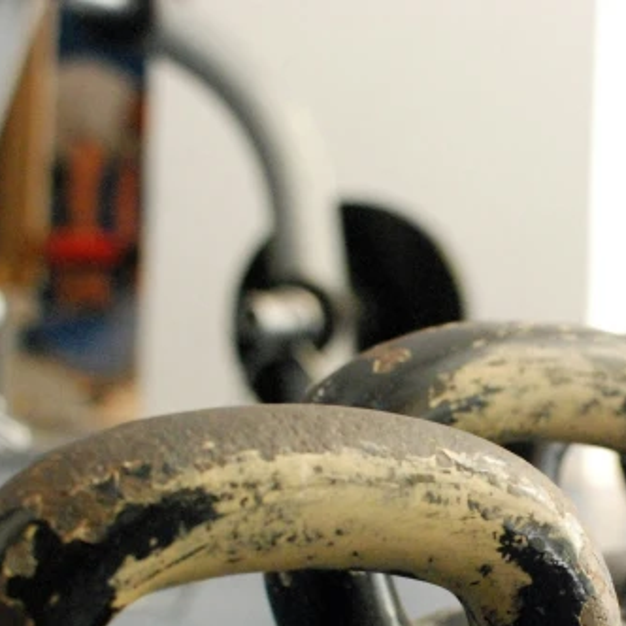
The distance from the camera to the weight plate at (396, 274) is 2.31 metres.
